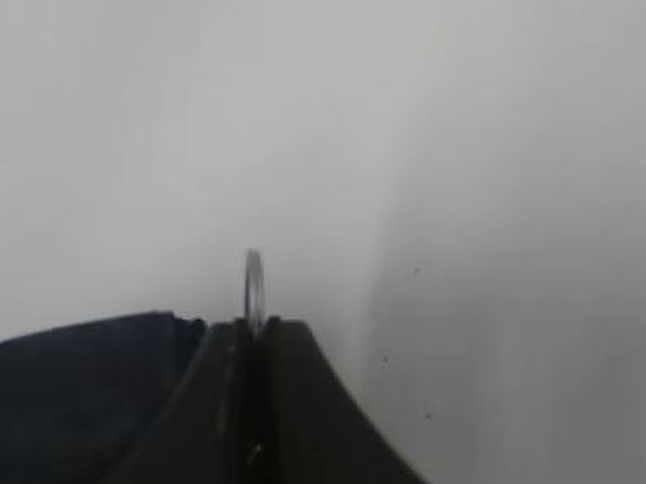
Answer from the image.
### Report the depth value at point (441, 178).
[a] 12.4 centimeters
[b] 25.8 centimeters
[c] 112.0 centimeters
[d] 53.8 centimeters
[b]

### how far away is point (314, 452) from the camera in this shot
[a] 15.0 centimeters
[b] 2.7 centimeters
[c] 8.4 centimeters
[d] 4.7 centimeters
[c]

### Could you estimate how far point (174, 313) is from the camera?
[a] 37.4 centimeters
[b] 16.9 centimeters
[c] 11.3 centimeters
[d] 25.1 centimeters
[d]

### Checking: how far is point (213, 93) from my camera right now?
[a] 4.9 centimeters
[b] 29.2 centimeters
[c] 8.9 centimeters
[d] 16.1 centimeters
[b]

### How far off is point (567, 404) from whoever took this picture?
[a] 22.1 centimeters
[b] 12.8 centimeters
[a]

